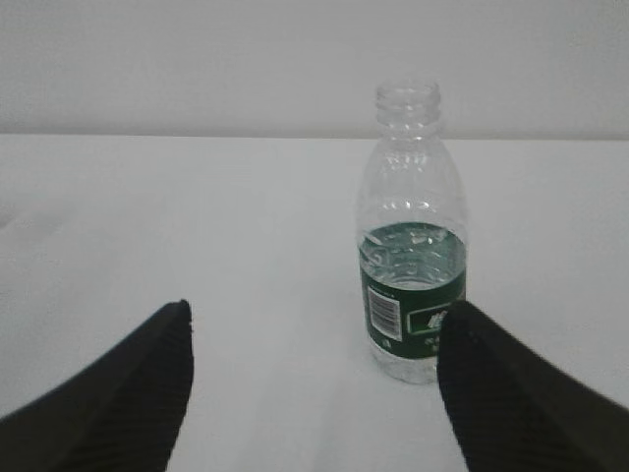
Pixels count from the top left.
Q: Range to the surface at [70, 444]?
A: 6.5 centimeters.
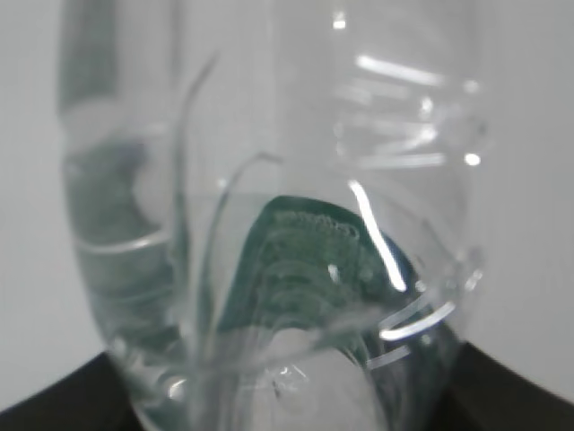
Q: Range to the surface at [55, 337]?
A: 36.6 centimeters.
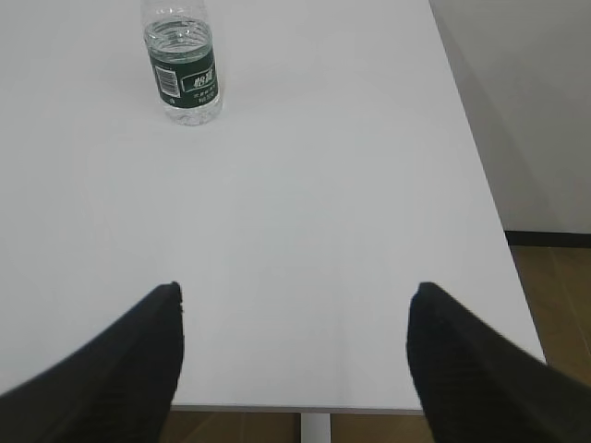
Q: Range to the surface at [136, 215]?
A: 38.7 centimeters.
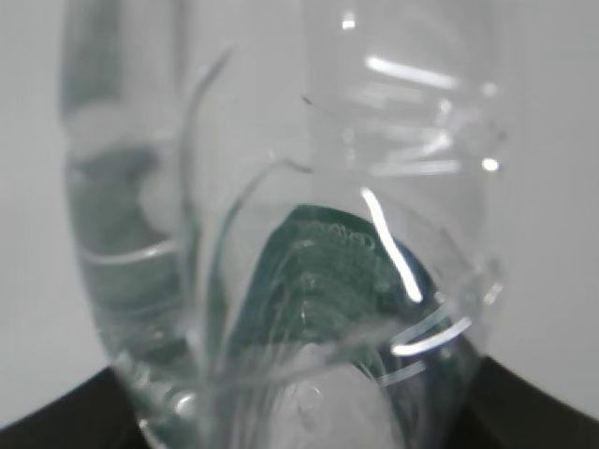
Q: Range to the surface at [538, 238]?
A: 29.7 centimeters.
